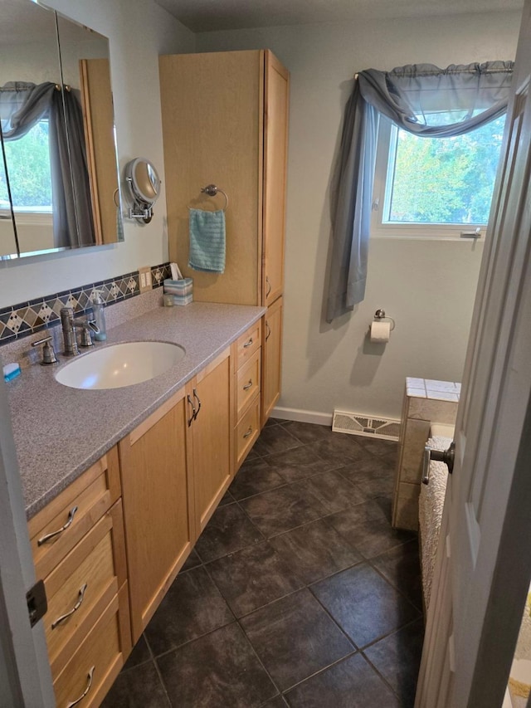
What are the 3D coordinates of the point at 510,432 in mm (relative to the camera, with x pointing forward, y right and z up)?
(533, 283, -90)

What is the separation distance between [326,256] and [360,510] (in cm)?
156

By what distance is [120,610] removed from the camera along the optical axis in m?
1.40

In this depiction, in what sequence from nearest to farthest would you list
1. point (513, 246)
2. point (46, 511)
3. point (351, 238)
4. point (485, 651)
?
point (485, 651), point (513, 246), point (46, 511), point (351, 238)

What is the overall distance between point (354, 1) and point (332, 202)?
99 centimetres

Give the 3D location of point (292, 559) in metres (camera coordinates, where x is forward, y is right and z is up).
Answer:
(2.06, 0.12, -0.92)

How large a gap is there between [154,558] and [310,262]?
2.04 metres

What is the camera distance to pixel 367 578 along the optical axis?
196cm

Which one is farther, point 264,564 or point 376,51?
point 376,51

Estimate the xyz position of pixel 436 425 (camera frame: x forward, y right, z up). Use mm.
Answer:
(2094, 777, -324)

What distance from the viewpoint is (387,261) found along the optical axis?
2.88 metres

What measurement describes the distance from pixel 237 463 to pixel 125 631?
1137 millimetres

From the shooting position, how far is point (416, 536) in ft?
7.27

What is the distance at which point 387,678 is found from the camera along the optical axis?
5.08ft

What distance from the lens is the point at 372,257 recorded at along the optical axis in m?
2.89

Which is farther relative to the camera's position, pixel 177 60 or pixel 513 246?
pixel 177 60

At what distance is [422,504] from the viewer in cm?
198

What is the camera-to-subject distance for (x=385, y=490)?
256 centimetres

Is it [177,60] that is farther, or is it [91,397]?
[177,60]

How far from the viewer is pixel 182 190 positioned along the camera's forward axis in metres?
2.57

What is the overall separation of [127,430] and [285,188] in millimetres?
2118

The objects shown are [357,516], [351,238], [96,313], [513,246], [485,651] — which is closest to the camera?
[485,651]

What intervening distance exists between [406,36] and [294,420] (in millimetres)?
2423
